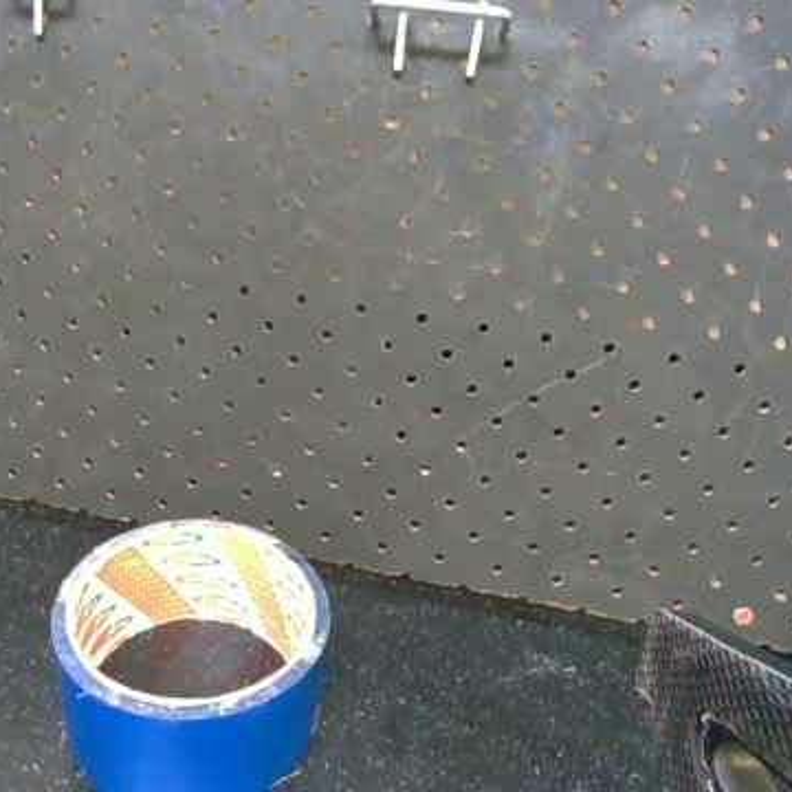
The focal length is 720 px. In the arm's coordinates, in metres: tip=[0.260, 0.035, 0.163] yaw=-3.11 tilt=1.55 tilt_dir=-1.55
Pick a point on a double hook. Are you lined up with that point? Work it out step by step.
Double hook: at (474, 45)
Where the gripper would land if lowered vertically: below the picture
Offset right in the picture ≈ 0.058 m
Offset up in the picture ≈ 0.246 m
Picture right, in the arm's axes = (cos(yaw), sin(yaw)) = (cos(-3.11), sin(-3.11)) = (-1.000, -0.032)
Picture up, in the arm's axes = (-sin(yaw), cos(yaw)) = (0.032, -1.000)
Move = offset right × picture right + offset up × picture up = 0.058 × (-1.000, -0.032) + 0.246 × (0.032, -1.000) = (-0.050, -0.248) m
Target = tip + move = (0.260, 0.035) + (-0.050, -0.248) = (0.210, -0.213) m
Distance to move = √((-0.050)² + (-0.248)²) = 0.253 m
Lined up (within 0.02 m)? 0.253 ≥ 0.02, so no
